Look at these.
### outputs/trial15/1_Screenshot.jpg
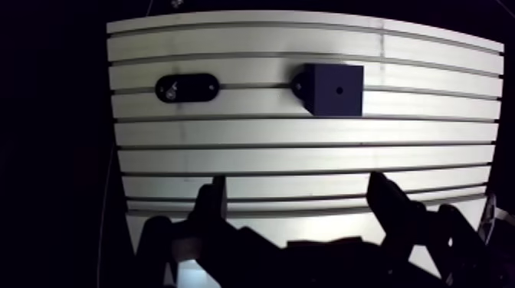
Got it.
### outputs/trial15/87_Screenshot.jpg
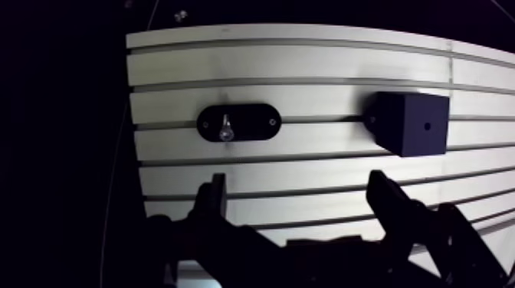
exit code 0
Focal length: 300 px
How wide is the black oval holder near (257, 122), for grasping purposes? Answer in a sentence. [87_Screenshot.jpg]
The width of the black oval holder near (257, 122) is 0.046 m.
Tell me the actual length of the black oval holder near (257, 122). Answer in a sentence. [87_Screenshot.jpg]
The actual length of the black oval holder near (257, 122) is close to 0.105 m.
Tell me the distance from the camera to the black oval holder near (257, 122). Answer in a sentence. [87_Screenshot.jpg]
The range from the camera to the black oval holder near (257, 122) is 0.359 m.
